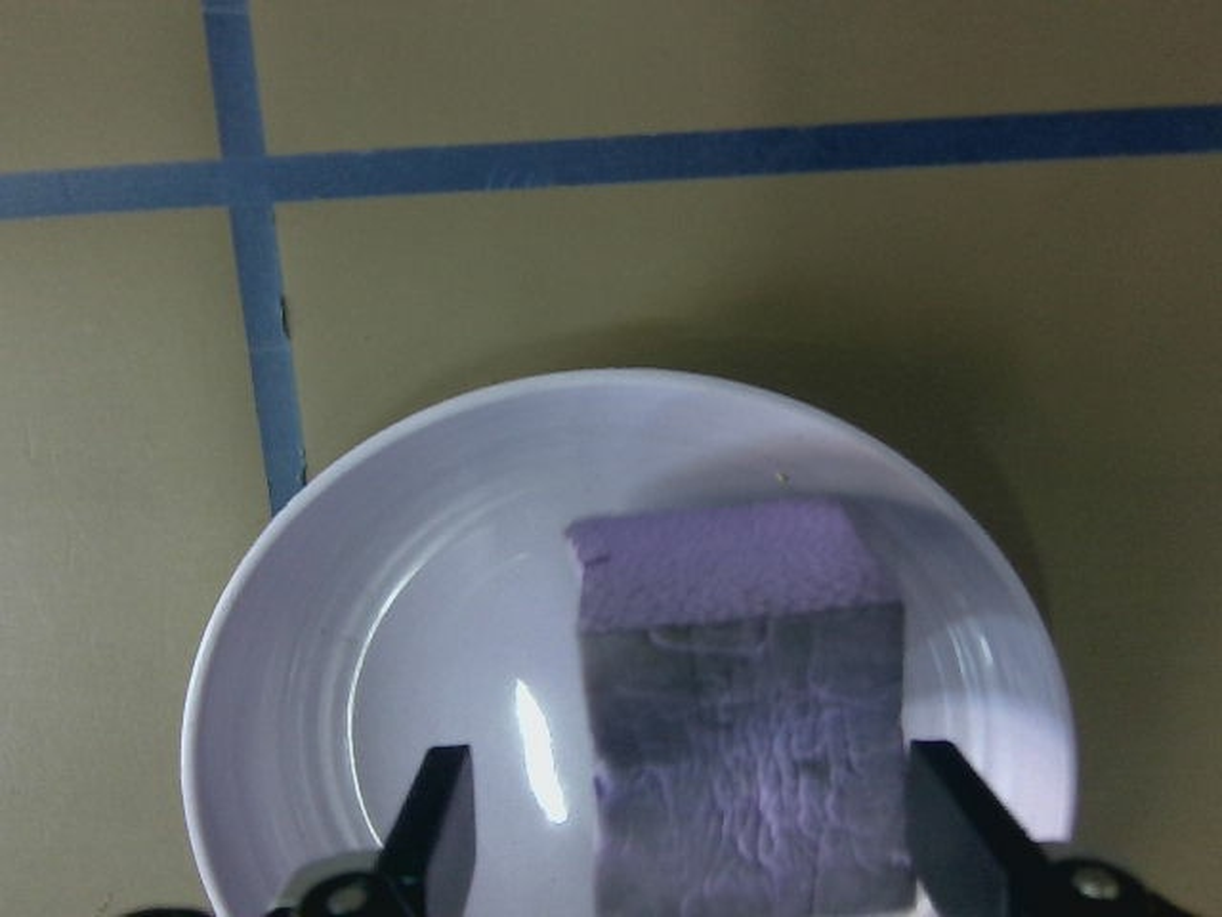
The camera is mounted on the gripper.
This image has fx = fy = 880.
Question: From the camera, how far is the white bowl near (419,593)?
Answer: 0.208 meters, roughly.

